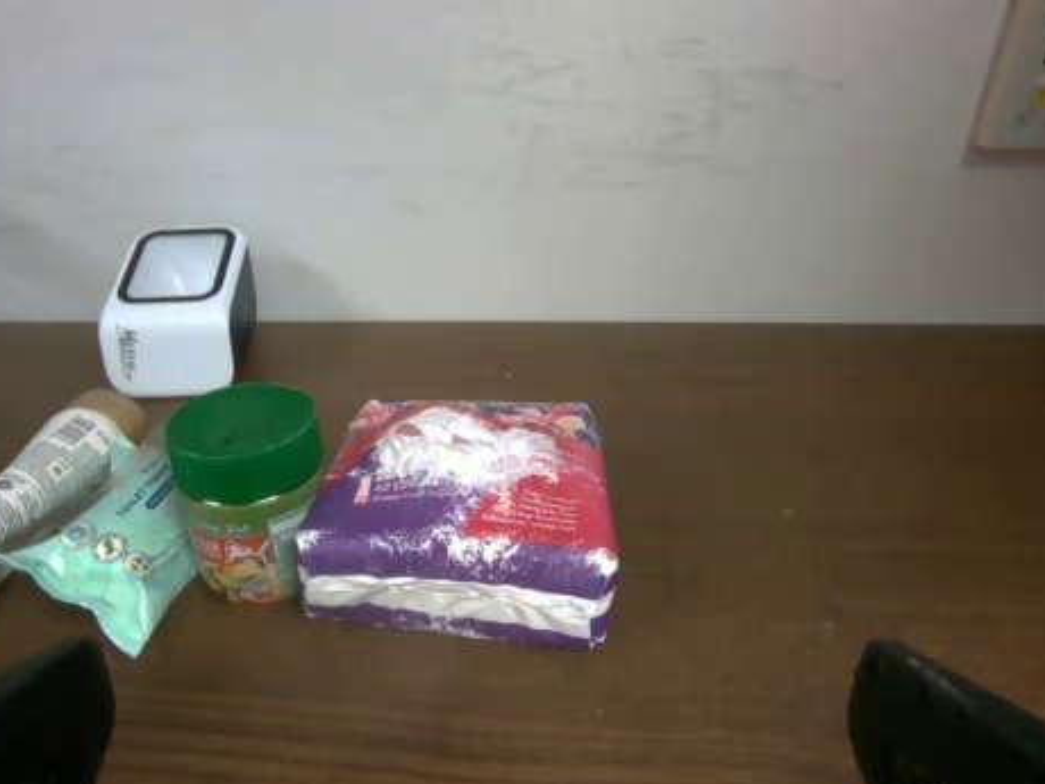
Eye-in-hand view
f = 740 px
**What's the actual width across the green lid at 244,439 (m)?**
Maybe 0.061m.

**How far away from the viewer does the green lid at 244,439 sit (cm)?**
About 31.0cm from the camera.

